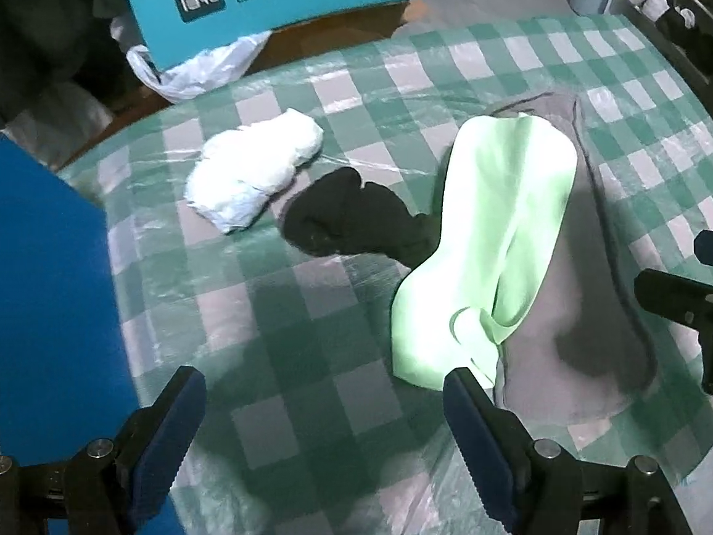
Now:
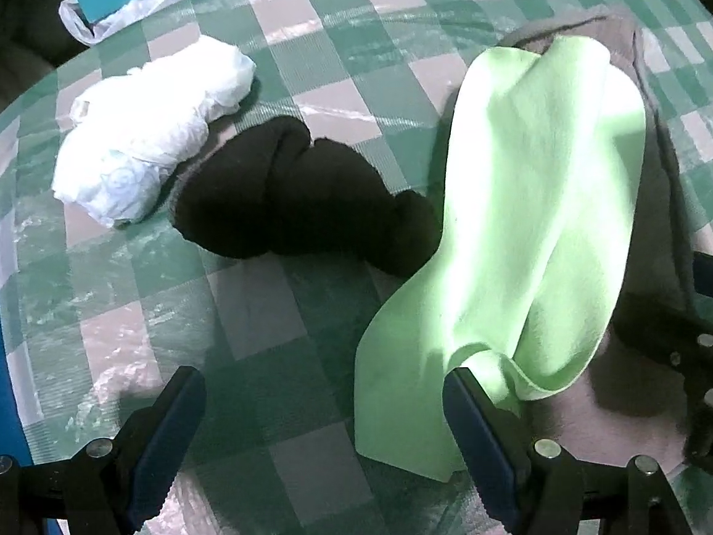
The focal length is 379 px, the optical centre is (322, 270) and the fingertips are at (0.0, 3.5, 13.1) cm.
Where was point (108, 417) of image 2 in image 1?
[219, 361]
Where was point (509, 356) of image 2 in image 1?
[488, 312]
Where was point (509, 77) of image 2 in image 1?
[486, 136]
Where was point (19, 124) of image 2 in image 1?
[128, 152]
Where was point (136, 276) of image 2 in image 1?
[241, 266]
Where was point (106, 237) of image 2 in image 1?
[218, 239]
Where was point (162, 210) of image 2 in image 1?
[258, 223]
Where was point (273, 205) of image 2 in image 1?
[344, 222]
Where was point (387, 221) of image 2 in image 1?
[409, 232]
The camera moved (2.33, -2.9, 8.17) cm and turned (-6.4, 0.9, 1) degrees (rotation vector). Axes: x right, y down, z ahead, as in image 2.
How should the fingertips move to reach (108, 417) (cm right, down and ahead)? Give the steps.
Match in image 1: (219, 361)
Lens distortion: too large to triangulate
Estimated depth ≈ 12.5 cm
Right of the camera ≈ -8.5 cm
Down from the camera ≈ 5.9 cm
Offset = (right, down, depth) − fingertips = (-8.5, 5.9, 12.5) − (0.0, 3.5, 13.1) = (-8.5, 2.4, -0.6) cm
Is that point where the fingertips would close? no
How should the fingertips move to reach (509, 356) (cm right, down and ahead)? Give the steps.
Match in image 1: (488, 312)
Lens distortion: noticeable, but triangulation still works here
Without the rotation = (488, 312) rotated by (6.4, -0.9, -1) degrees = (480, 267)
Disparity in y = 267 − 356 = -89 px
Pixels from centre = 267 − 270 = -3 px
Depth = (focal length × move down − pixels from centre × move ahead) ÷ disparity = (379 × (-2.9) − (-3) × 8.17) ÷ (-89) = (-1099.1 − (-24.51)) ÷ (-89) = -1074.59 ÷ (-89) = 12.1 cm
Right of the camera ≈ 6.7 cm
Down from the camera ≈ 3.1 cm
Offset = (right, down, depth) − fingertips = (6.7, 3.1, 12.1) − (0.0, 3.5, 13.1) = (6.7, -0.4, -1.0) cm
Is that point where the fingertips would close? no
